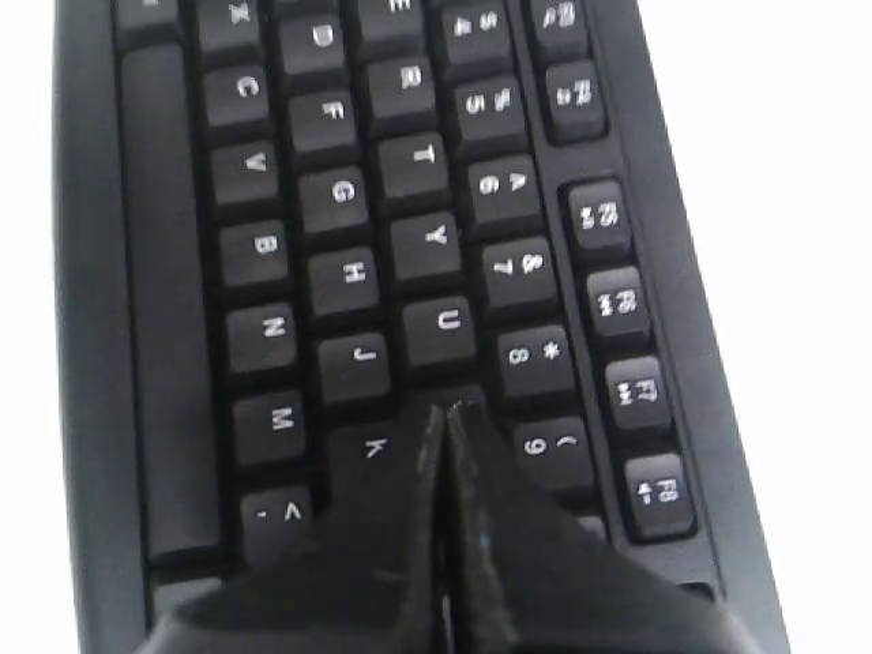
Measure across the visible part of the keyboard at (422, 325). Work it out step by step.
Actual size: about 14.2 cm
Endpoints: (62, 327), (710, 325)
Size in the image = sqrt((710 - 62)^2 + (327 - 325)^2) = 648 px
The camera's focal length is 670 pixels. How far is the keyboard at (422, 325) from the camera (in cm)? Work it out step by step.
Depth = focal length * actual size / size in the image = 670 * 14.2 / 648 = 14.7 cm
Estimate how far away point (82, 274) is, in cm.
15.4
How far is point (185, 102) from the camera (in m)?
0.16
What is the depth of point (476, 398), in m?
0.14
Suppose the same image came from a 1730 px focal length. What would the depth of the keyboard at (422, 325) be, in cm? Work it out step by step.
Depth = focal length * actual size / size in the image = 1730 * 14.2 / 648 = 37.9 cm
